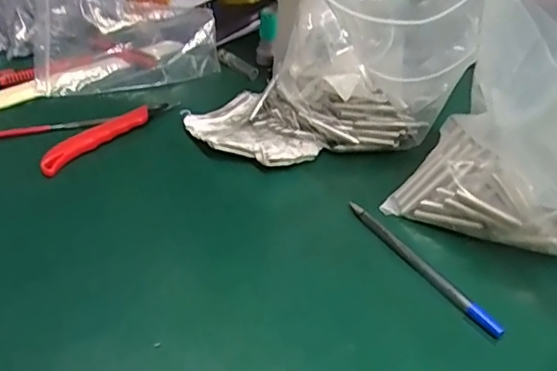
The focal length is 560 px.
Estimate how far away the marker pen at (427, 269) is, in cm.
39.8
